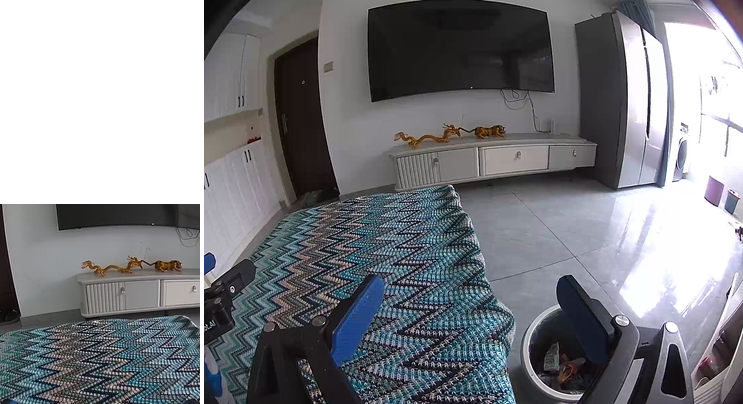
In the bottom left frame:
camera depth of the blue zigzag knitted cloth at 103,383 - 0.31 metres.
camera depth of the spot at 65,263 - 1.64 metres.
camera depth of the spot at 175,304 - 1.57 metres.
